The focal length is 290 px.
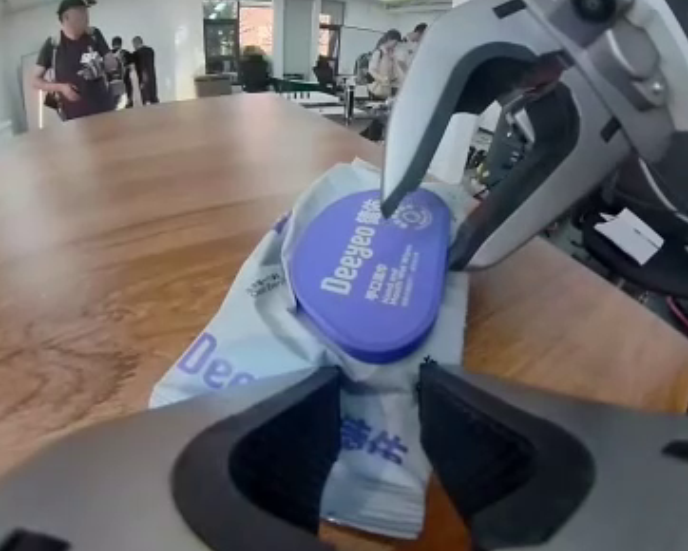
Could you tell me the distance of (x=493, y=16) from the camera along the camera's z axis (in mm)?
80

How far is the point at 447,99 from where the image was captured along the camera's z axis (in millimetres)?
97

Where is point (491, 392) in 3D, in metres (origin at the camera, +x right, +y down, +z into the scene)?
(0.041, 0.035, 0.076)

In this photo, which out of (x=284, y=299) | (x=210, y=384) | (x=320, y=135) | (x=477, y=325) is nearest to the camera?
(x=210, y=384)

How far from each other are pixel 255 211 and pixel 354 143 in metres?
0.22

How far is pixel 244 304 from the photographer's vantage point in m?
0.12

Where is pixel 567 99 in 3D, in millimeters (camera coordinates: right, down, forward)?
(96, -73, 86)

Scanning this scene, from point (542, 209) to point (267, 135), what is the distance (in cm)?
39.9

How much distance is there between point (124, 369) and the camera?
0.390ft

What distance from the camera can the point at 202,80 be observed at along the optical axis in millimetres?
3663

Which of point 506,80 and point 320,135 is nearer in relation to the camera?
point 506,80

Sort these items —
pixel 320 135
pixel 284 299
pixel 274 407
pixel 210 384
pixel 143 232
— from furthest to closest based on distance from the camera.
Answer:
pixel 320 135 > pixel 143 232 > pixel 284 299 > pixel 210 384 > pixel 274 407

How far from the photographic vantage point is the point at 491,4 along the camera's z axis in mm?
79

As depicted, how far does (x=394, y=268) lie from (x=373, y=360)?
0.04 m

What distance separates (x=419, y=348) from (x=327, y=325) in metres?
0.04

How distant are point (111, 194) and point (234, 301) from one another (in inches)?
9.41

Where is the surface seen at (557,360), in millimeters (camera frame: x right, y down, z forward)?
(108, 48, 125)

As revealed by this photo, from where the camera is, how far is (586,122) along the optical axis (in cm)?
8.4

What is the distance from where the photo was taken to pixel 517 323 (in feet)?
0.47

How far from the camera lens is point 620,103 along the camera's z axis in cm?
7.5

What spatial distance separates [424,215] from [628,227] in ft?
4.18

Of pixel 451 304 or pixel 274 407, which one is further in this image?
pixel 451 304

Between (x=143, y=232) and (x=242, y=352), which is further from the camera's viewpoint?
(x=143, y=232)
